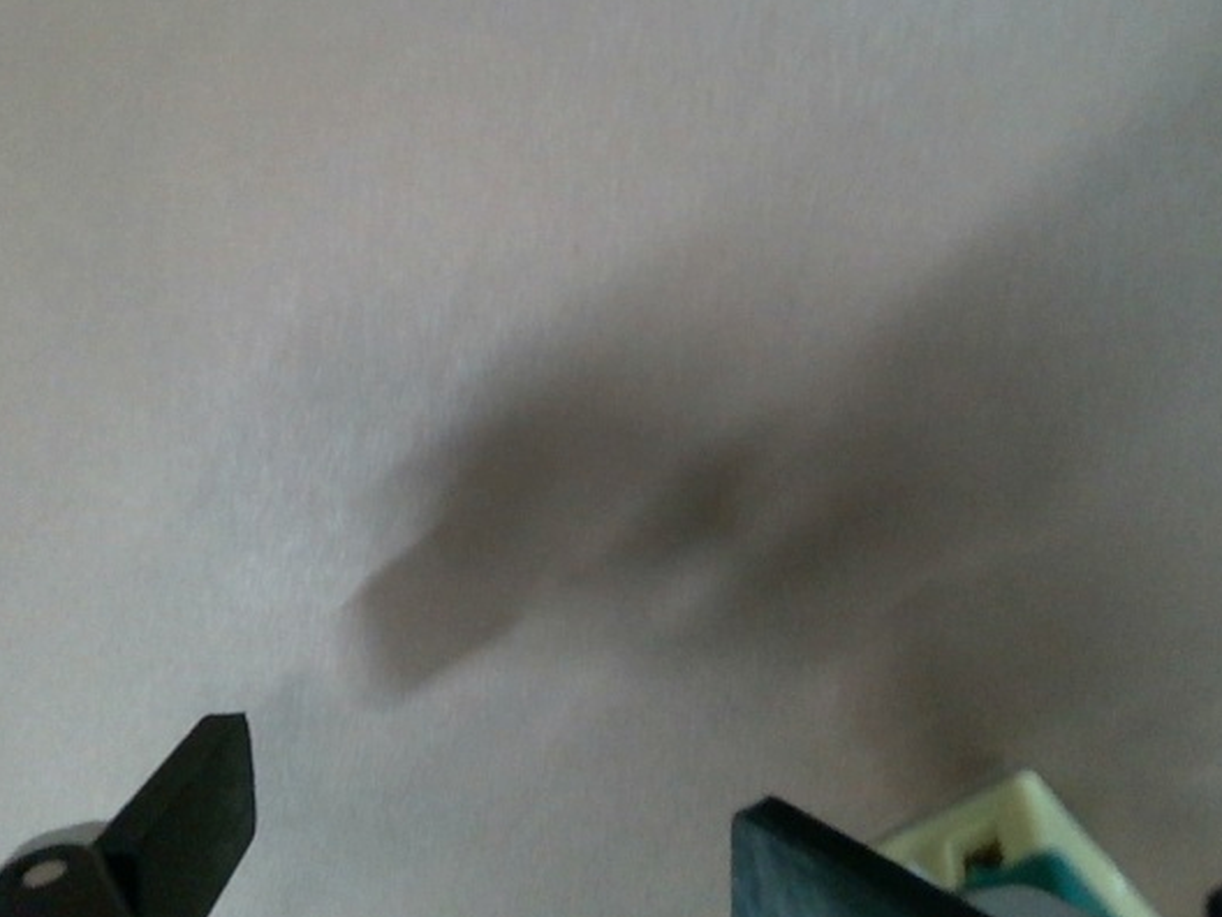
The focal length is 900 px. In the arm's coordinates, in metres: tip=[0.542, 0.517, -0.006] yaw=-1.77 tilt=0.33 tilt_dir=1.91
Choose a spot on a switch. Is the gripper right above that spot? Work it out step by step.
Switch: pixel (1010, 848)
Where the gripper would land: (516, 725)
Gap right in the image ≈ 0.081 m
Gap up in the image ≈ 0.004 m
Image right, in the arm's axes = (cos(yaw), sin(yaw)) = (cos(-1.77), sin(-1.77)) = (-0.198, -0.980)
Image up, in the arm's axes = (-sin(yaw), cos(yaw)) = (0.980, -0.198)
Move = gap right × image right + gap up × image up = 0.081 × (-0.198, -0.980) + 0.004 × (0.980, -0.198) = (-0.012, -0.080) m
Target = tip + move = (0.542, 0.517) + (-0.012, -0.080) = (0.530, 0.437) m
Distance to move = √((-0.012)² + (-0.080)²) = 0.081 m
Lined up (within 0.02 m)? 0.081 ≥ 0.02, so no
